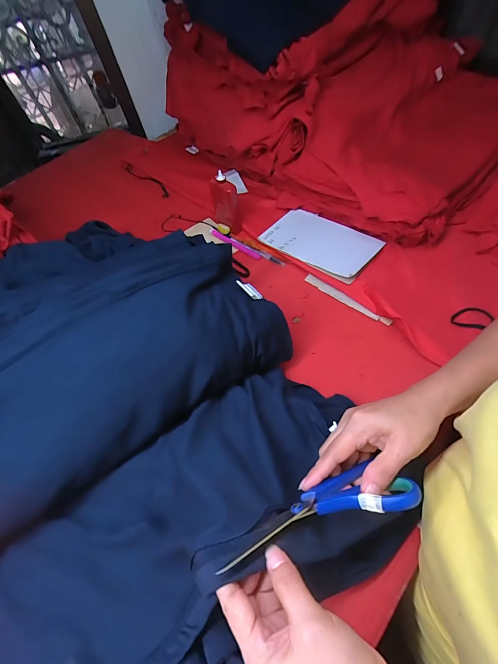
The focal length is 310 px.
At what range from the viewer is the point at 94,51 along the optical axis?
911mm

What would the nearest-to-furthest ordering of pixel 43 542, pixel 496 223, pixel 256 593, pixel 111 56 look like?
pixel 256 593, pixel 43 542, pixel 496 223, pixel 111 56

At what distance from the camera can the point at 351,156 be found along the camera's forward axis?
23.66 inches

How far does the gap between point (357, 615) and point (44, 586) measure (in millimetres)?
337

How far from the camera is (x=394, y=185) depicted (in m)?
0.539

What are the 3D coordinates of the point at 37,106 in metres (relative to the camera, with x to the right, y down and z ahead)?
(-0.750, -0.802, 1.114)

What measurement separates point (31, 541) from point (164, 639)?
19.4cm

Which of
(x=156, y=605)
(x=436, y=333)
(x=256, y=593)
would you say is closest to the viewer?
(x=256, y=593)

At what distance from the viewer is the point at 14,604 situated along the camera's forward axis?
34.0cm

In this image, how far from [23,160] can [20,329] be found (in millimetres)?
1040

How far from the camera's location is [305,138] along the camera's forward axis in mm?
653

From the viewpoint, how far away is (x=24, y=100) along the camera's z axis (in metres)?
1.121

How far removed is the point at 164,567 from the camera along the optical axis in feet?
1.065

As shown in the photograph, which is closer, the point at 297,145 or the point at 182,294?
the point at 182,294

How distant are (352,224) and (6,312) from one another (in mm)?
561

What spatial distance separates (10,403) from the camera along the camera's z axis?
0.323 meters

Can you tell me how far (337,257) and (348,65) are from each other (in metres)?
0.449

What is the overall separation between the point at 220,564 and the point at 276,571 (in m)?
0.041

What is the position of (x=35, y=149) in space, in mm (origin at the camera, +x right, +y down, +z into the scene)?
(-725, -618, 1062)

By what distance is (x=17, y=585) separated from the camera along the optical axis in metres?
0.348

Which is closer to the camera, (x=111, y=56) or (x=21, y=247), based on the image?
(x=21, y=247)

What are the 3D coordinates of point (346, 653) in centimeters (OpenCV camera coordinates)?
(5.6, 18.7, 18.2)

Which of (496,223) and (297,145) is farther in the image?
(297,145)
